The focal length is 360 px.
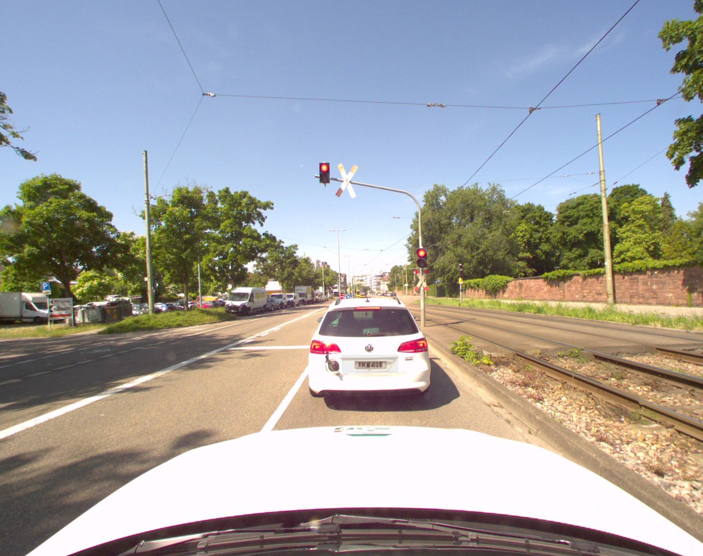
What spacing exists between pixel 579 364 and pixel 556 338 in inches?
129

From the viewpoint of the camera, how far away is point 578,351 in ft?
24.6

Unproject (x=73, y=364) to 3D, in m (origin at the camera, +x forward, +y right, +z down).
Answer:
(9.23, -7.15, 2.20)

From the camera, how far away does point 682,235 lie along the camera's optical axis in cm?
6095

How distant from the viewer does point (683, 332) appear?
9.20 m

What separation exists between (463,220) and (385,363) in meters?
51.5

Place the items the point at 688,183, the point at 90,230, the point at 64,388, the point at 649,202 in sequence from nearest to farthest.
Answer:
the point at 64,388, the point at 688,183, the point at 90,230, the point at 649,202

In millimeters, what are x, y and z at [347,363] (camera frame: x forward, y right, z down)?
(4314, -44, 1033)

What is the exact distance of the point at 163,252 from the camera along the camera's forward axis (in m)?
24.1

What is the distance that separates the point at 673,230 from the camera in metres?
71.5

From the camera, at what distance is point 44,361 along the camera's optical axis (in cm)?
1022

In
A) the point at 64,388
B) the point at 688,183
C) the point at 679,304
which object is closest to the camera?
the point at 64,388

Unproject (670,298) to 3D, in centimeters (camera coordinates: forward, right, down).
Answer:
(1649, 1510, 97)

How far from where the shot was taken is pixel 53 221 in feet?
68.6

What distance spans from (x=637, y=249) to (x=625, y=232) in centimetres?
849

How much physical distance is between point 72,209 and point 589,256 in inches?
3383

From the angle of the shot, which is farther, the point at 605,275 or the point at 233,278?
the point at 233,278

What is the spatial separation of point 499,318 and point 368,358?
42.3 ft

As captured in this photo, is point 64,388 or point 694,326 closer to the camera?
point 64,388

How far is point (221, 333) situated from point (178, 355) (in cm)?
606

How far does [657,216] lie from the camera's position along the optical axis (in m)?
72.3

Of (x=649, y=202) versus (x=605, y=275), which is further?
(x=649, y=202)

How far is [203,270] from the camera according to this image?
99.2 feet
